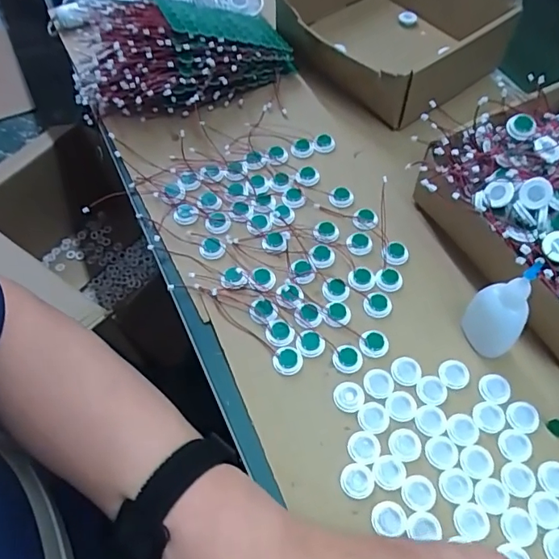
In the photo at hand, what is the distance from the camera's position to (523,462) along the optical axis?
35.6 centimetres

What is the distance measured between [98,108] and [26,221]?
93.8 cm

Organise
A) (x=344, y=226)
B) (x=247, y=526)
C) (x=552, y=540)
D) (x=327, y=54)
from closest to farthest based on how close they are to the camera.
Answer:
(x=247, y=526) < (x=552, y=540) < (x=344, y=226) < (x=327, y=54)

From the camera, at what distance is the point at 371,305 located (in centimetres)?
42.1

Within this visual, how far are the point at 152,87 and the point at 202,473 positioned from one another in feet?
1.23

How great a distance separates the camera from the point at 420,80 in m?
0.49

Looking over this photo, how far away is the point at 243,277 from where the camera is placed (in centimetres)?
42.2

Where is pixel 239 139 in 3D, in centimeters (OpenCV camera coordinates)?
(-4.0, -14.1, 50.4)

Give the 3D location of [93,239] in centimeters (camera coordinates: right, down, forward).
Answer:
(-49.5, -10.5, 133.6)

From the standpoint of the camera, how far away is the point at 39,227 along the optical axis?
1350mm

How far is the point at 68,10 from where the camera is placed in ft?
1.91

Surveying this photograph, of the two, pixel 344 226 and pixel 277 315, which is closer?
pixel 277 315

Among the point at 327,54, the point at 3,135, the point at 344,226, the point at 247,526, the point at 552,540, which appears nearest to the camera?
the point at 247,526

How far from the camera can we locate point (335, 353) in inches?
15.65

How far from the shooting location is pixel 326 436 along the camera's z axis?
36.8 centimetres

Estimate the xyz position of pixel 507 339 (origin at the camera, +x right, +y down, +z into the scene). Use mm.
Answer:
(170, 45, 375)

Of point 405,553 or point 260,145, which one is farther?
point 260,145

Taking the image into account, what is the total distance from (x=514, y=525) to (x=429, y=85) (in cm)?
39.3

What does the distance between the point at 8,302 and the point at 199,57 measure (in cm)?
31.4

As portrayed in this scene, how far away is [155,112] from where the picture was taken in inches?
21.39

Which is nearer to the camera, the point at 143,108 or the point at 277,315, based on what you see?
the point at 277,315

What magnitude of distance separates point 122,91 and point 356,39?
318 millimetres

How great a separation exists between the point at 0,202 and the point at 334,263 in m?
1.16
